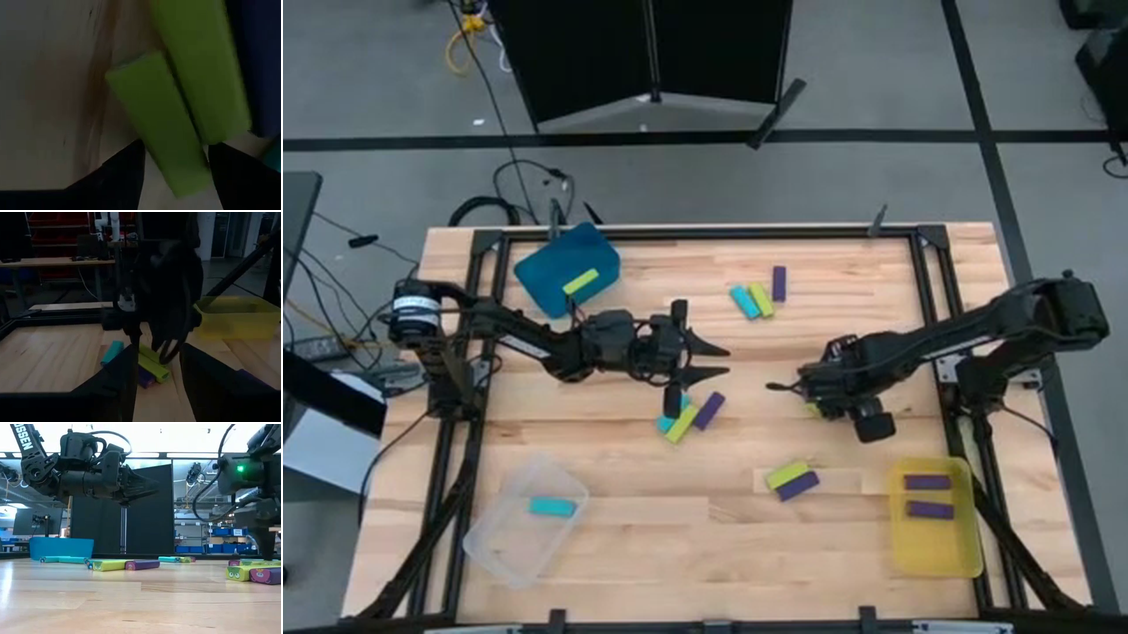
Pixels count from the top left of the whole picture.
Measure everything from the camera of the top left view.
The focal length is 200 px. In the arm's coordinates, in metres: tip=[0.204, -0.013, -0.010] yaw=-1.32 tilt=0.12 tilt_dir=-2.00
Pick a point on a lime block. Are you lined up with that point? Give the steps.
Lime block: at (163, 119)
Spot straight below the gripper: (178, 148)
Error right in the picture ~ -0.009 m
Error up in the picture ~ 0.024 m
Picture right, in the arm's axes = (cos(yaw), sin(yaw)) = (cos(-1.32), sin(-1.32)) = (0.248, -0.969)
Picture up, in the arm's axes = (-sin(yaw), cos(yaw)) = (0.969, 0.248)
Move = error right * picture right + error up * picture up = -0.009 * (0.248, -0.969) + 0.024 * (0.969, 0.248) = (0.021, 0.015) m
New position = tip + move = (0.204, -0.013) + (0.021, 0.015) = (0.225, 0.002) m
Length of the move = sqrt(0.021**2 + 0.015**2) = 0.026 m
Lined up (within 0.02 m)? 0.026 >= 0.02, so no
